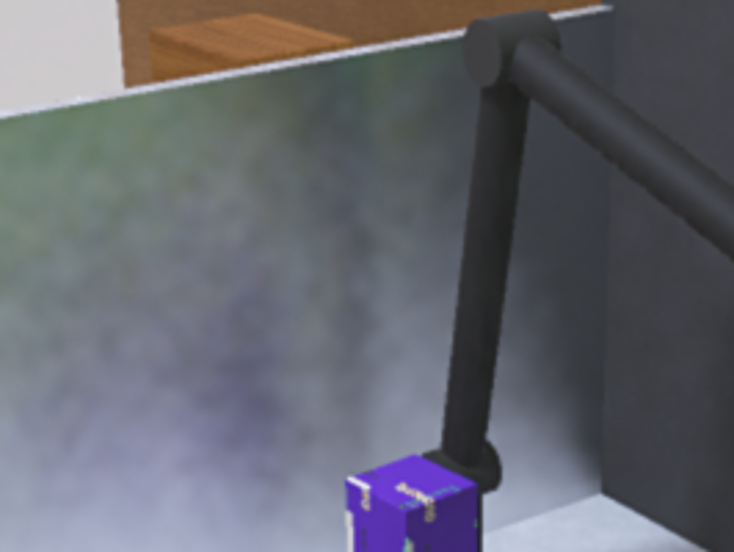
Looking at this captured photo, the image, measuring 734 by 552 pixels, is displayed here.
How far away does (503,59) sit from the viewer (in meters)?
1.34

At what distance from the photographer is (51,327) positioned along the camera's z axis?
1437 millimetres

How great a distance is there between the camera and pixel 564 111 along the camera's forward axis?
1.31 metres

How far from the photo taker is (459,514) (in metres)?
1.42

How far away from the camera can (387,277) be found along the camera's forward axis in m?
1.62

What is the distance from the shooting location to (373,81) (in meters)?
1.55

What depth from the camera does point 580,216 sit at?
173.2cm

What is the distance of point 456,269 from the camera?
1662 millimetres
